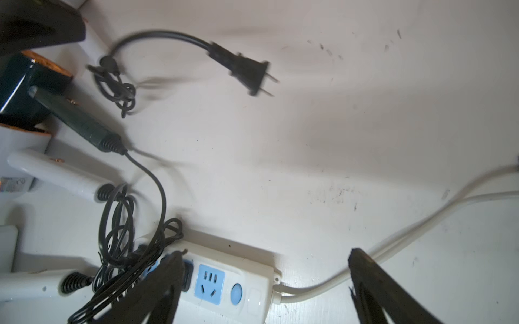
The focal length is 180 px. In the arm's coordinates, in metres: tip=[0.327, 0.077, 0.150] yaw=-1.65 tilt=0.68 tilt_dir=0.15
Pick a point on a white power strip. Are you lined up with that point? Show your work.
White power strip: pixel (225, 280)
Where the gripper would land if lowered straight down: (283, 225)
Error right in the image ≈ -0.065 m
Error up in the image ≈ -0.054 m
Image right, in the arm's axes = (cos(yaw), sin(yaw)) = (cos(-1.65), sin(-1.65)) = (-0.079, -0.997)
Image up, in the arm's axes = (-sin(yaw), cos(yaw)) = (0.997, -0.079)
Move = error right × image right + error up × image up = -0.065 × (-0.079, -0.997) + (-0.054) × (0.997, -0.079) = (-0.049, 0.069) m
New position = tip + move = (0.327, 0.077) + (-0.049, 0.069) = (0.278, 0.146) m
Distance to move = √((-0.049)² + 0.069²) = 0.085 m
Lined up (within 0.02 m)? 0.085 ≥ 0.02, so no
